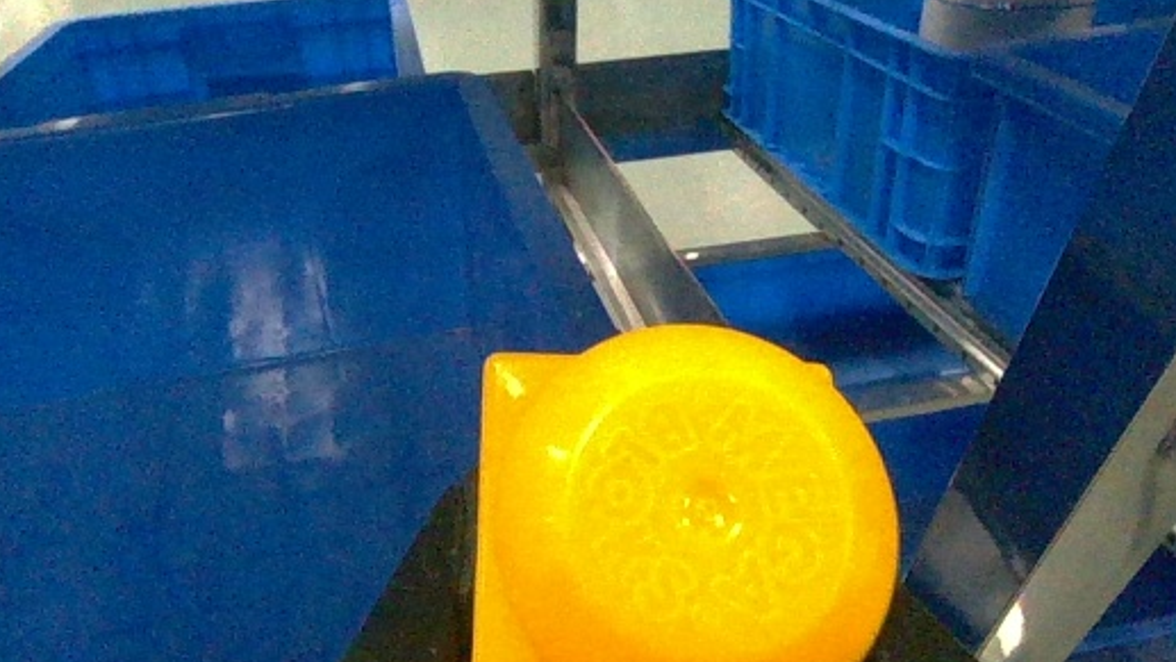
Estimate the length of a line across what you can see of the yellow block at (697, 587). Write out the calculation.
Physical size ≈ 3.1 cm
Edges: (477, 578), (890, 596)
Size in pixels = √((890 - 477)² + (596 - 578)²) = 413 px
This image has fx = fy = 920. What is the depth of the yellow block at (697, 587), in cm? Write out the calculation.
Depth = focal length × physical size / size in pixels = 920 × 3.1 / 413 = 6.9 cm
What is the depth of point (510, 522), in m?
0.069
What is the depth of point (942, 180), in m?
0.611
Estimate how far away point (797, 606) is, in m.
0.064
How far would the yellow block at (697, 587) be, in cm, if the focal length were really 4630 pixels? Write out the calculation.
Depth = focal length × physical size / size in pixels = 4630 × 3.1 / 413 = 34.8 cm
